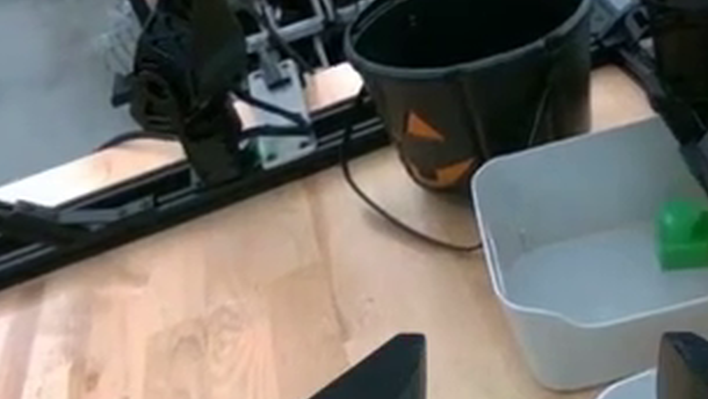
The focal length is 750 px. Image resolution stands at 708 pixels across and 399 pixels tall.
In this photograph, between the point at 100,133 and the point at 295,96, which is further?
the point at 100,133

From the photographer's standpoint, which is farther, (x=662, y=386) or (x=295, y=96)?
(x=295, y=96)

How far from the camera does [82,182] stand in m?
0.786

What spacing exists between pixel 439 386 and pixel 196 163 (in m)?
0.321

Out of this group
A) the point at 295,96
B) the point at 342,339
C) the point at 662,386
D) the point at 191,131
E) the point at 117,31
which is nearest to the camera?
the point at 662,386

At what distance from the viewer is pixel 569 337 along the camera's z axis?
37.8cm

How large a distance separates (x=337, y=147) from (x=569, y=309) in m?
0.284

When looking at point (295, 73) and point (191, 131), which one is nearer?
point (191, 131)

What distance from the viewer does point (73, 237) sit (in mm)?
676

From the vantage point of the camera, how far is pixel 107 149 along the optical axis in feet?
2.710

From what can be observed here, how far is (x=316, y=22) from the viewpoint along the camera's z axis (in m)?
2.268

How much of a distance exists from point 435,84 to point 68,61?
3180 millimetres

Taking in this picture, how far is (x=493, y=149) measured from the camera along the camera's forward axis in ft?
1.649

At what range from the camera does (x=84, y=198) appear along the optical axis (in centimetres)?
72.0

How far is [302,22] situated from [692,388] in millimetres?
2246

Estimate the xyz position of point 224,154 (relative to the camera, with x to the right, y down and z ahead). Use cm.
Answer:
(-10.7, -3.8, 66.2)

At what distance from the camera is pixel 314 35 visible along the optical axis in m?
2.294

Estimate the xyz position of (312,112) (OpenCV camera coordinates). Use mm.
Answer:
(-36, -81, 718)

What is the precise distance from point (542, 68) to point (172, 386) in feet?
1.068

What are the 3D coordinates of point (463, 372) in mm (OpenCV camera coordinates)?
(68, 106, 454)

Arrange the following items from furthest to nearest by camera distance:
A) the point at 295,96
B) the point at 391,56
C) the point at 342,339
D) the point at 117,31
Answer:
the point at 117,31 → the point at 295,96 → the point at 391,56 → the point at 342,339

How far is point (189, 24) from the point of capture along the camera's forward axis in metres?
0.571

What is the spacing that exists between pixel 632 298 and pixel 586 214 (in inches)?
2.90
